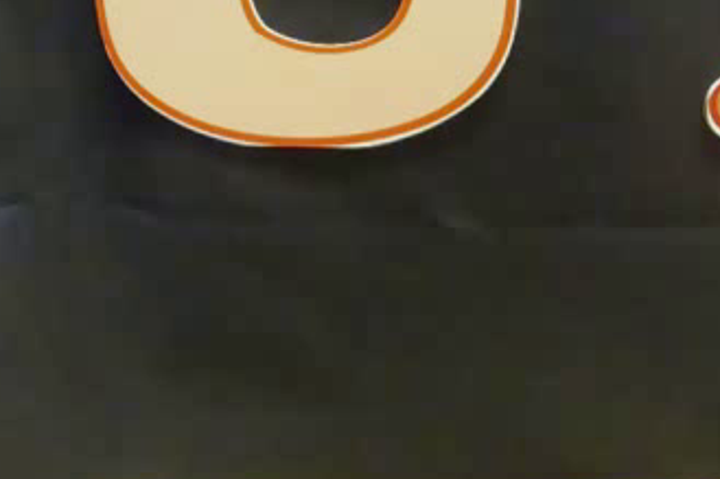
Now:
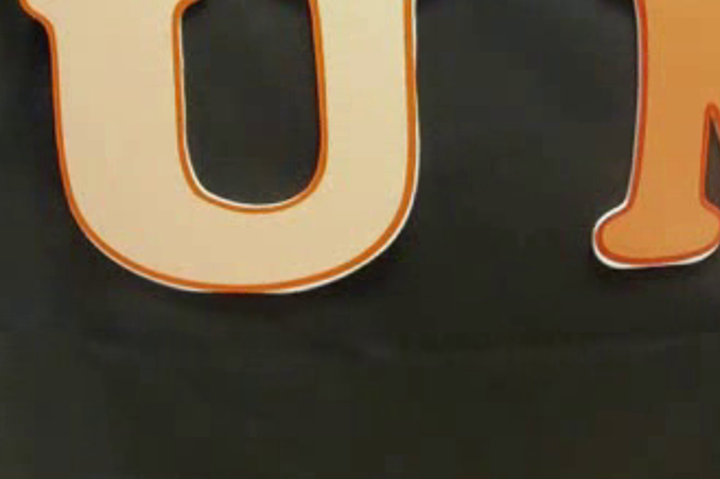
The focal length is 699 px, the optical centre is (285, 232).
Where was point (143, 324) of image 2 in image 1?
[184, 193]
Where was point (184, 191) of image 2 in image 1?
[243, 27]
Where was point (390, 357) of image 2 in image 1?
[475, 235]
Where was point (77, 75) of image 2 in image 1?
out of view
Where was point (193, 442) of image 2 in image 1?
[241, 333]
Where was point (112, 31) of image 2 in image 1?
out of view
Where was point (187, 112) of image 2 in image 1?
out of view
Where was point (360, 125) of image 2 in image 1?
out of view
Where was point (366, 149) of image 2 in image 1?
out of view
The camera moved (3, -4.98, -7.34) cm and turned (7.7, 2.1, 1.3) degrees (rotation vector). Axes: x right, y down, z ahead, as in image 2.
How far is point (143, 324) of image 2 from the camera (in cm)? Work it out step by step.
Same point in image 1: (184, 193)
Lens distortion: too large to triangulate
Depth by eye ≈ 55.3 cm
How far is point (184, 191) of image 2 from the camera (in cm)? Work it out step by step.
Same point in image 1: (243, 27)
Lens distortion: too large to triangulate
Depth by eye ≈ 52.2 cm
